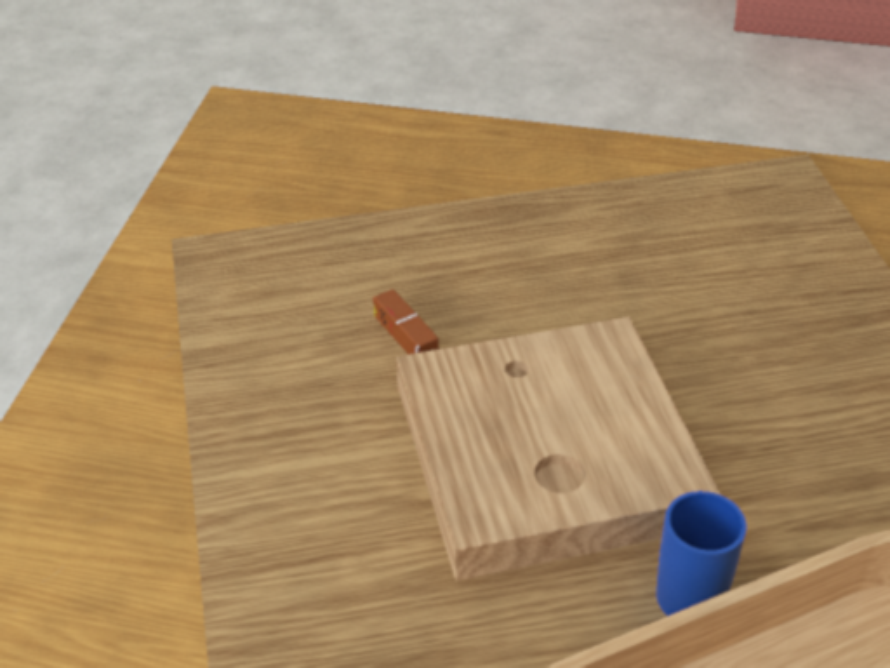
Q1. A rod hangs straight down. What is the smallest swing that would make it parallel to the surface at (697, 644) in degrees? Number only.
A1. 0

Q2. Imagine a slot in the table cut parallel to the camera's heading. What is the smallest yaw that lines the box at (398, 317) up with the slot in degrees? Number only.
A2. 32

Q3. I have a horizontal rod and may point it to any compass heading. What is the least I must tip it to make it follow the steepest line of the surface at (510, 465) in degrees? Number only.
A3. 0

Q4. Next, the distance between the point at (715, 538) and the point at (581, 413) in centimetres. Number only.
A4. 11

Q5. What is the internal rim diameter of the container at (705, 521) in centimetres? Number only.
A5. 3

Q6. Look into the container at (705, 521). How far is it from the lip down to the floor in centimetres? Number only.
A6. 5

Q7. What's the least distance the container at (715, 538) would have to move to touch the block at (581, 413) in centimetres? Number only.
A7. 2

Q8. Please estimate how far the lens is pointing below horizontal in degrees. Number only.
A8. 43

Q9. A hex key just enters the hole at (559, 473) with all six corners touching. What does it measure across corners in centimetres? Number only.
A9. 3

